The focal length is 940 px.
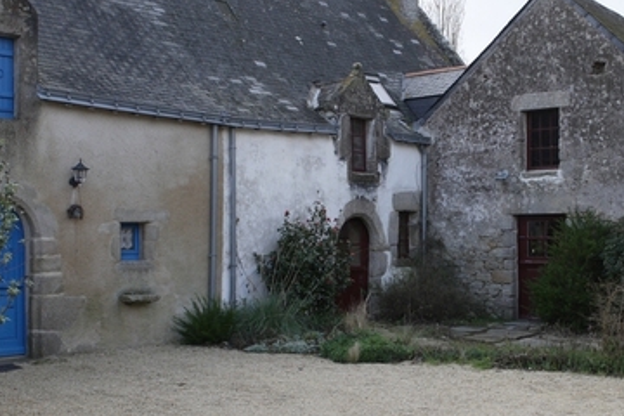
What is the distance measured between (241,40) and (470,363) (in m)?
6.99

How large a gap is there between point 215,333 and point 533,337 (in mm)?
4209

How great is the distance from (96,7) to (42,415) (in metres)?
6.98

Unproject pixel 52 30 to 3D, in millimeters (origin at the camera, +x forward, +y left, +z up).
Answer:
(12051, 3168, 2182)

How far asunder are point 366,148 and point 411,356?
5.05m

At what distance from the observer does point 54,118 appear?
1096 centimetres

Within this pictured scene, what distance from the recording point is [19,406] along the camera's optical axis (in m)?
8.11

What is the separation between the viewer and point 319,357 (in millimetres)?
10852

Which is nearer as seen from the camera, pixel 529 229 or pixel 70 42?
pixel 70 42

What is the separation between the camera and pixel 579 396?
810 cm

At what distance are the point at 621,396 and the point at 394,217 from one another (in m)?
7.46

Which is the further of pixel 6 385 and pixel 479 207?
pixel 479 207

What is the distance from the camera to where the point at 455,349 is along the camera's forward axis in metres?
10.7

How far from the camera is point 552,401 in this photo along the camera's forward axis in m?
7.86

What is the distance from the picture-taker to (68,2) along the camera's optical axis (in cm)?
1285

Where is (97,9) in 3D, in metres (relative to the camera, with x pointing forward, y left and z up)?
(13.16, 2.86, 2.67)

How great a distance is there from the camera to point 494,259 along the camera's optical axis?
49.0 feet

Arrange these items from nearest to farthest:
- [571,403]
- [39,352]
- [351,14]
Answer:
[571,403] → [39,352] → [351,14]

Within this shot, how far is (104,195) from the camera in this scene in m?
11.4

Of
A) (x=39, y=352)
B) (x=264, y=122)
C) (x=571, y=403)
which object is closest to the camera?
(x=571, y=403)

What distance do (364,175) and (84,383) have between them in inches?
256

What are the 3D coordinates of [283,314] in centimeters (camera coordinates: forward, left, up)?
(1219, 36, -138)

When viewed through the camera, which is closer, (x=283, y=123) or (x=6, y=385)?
(x=6, y=385)
